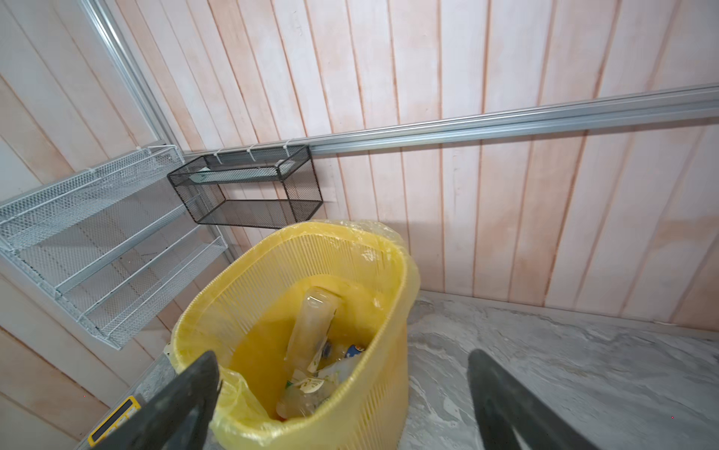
The yellow bin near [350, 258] lies ahead of the gripper tips, along the gripper axis, by 26.9 cm.
Relative to the end effector, the yellow bin falls on the right.
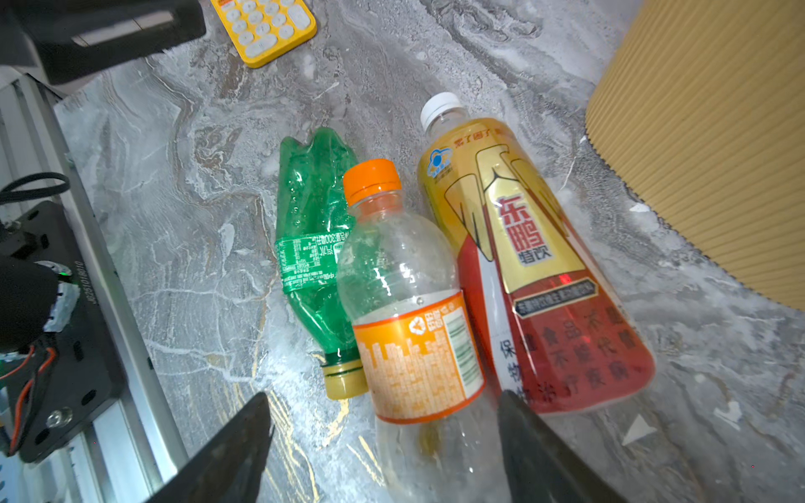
The bottle near [401, 255] lies ahead of the gripper tips, along the gripper axis, by 4.6 cm.
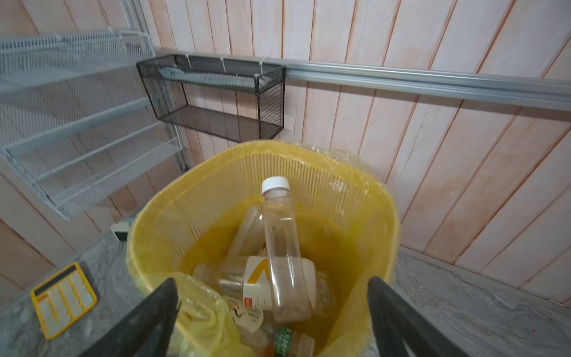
The bottle near [282, 274] lies ahead of the gripper tips, along the gripper axis, by 9.2 cm.
